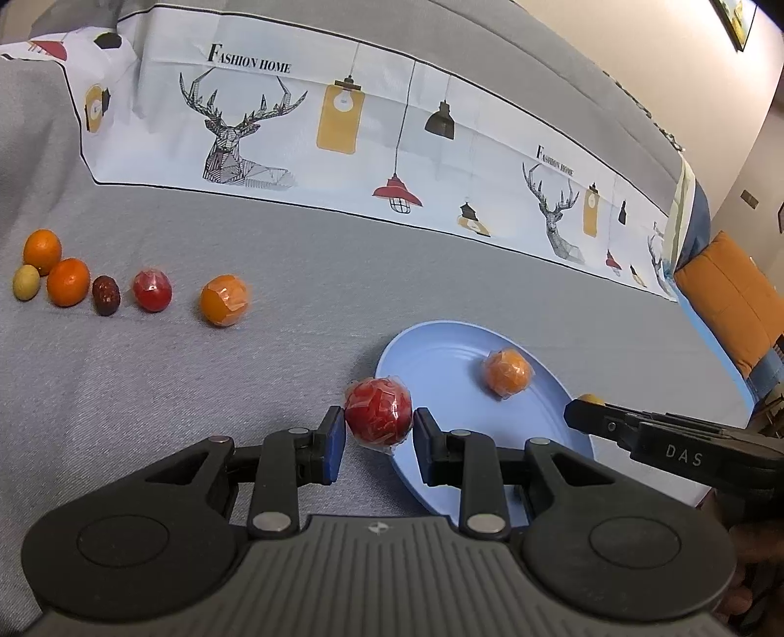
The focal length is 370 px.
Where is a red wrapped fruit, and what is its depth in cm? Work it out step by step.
Pixel: (379, 410)
Opposite edges: (376, 378), (379, 448)
Span in the image = sqrt((379 - 376)^2 + (448 - 378)^2) = 70 px
True span: about 3.0 cm
Distance from the camera = focal length * true span / span in the image = 370 * 3.0 / 70 = 15.9 cm
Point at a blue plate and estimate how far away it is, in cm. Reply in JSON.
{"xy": [431, 353], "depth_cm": 30.6}
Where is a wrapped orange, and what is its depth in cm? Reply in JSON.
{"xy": [223, 300], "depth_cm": 23.6}
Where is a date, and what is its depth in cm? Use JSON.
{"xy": [106, 295], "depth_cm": 20.5}
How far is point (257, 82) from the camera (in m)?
0.418
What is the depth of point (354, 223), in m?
0.440
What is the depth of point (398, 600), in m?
0.043
